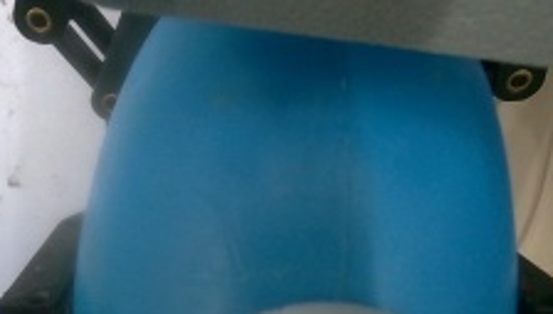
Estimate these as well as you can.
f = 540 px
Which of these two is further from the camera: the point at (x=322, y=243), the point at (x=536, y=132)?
It's the point at (x=536, y=132).
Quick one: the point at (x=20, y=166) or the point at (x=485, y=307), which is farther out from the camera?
The point at (x=20, y=166) is deeper.
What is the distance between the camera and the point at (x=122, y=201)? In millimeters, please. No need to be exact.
74 mm from the camera.
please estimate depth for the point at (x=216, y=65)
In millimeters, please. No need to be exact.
It's about 77 mm away.
